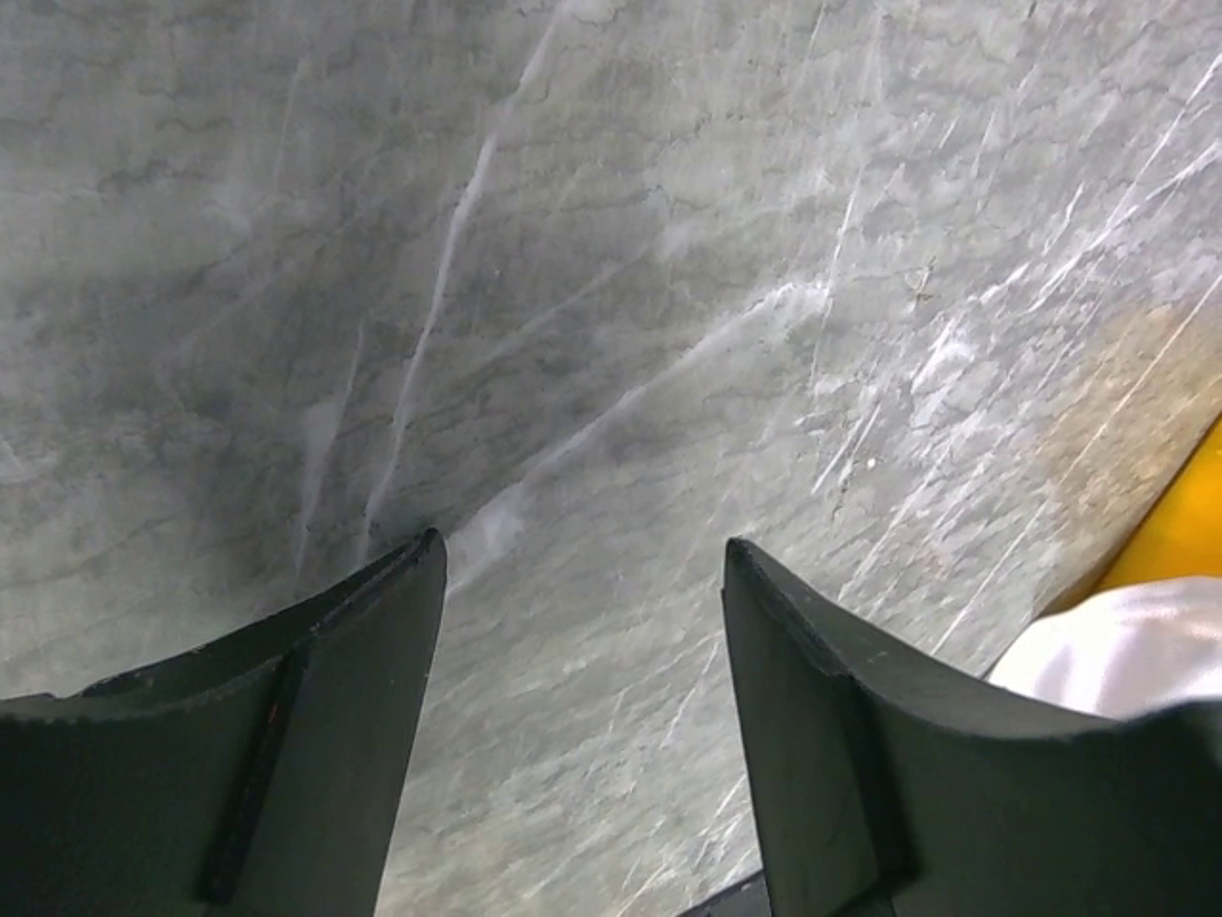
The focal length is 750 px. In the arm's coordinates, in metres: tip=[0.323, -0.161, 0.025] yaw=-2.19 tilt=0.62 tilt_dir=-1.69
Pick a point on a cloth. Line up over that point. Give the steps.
Cloth: at (1135, 650)
Spot straight below the gripper: (539, 506)
Gap right in the image ~ 0.308 m
Gap up in the image ~ -0.191 m
Image right, in the arm's axes = (cos(yaw), sin(yaw)) = (cos(-2.19), sin(-2.19)) = (-0.580, -0.814)
Image up, in the arm's axes = (-sin(yaw), cos(yaw)) = (0.814, -0.580)
Move = gap right * image right + gap up * image up = 0.308 * (-0.580, -0.814) + (-0.191) * (0.814, -0.580) = (-0.334, -0.140) m
New position = tip + move = (0.323, -0.161) + (-0.334, -0.140) = (-0.011, -0.301) m
Length of the move = sqrt((-0.334)**2 + (-0.140)**2) = 0.362 m
Lined up already (within 0.02 m)? 0.362 >= 0.02, so no
